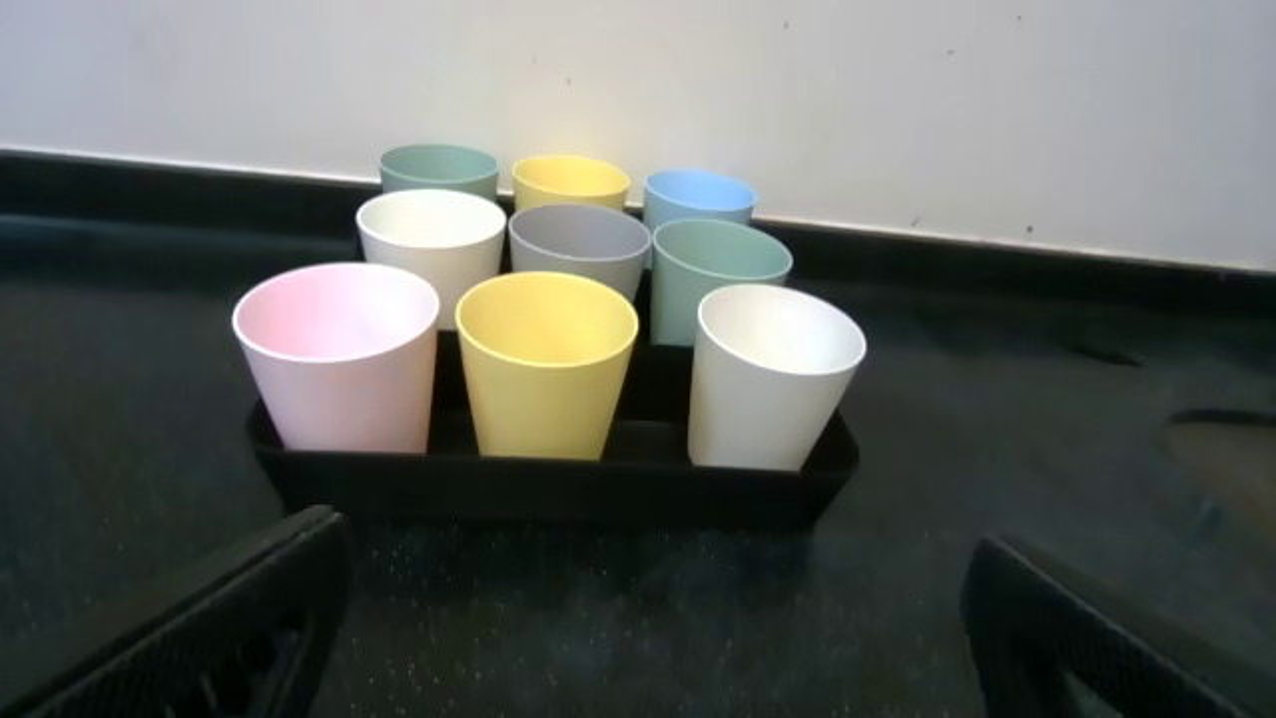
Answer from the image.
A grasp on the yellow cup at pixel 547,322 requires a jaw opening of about 6.7 cm.
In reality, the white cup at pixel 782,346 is 6.6 cm wide.
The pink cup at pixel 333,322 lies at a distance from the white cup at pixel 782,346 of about 21.4 cm.
